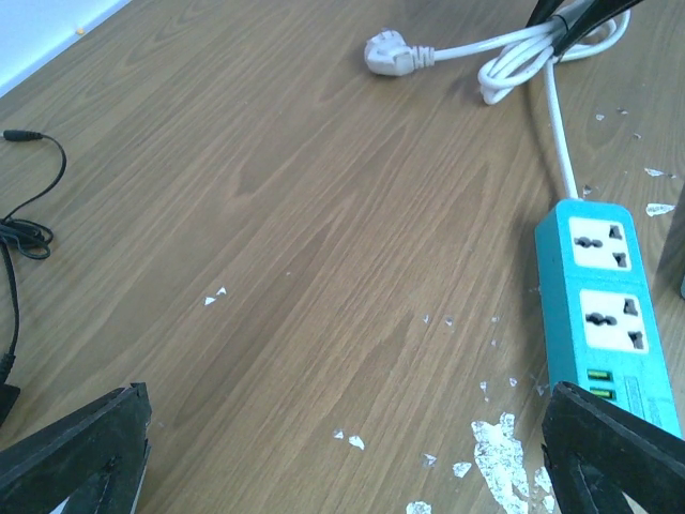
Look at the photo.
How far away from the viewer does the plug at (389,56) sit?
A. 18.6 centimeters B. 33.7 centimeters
B
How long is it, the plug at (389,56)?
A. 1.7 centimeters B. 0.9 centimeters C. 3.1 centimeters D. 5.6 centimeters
D
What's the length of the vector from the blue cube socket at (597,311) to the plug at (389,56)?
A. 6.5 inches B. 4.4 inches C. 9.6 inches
C
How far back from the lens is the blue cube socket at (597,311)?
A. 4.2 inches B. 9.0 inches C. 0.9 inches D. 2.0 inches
B
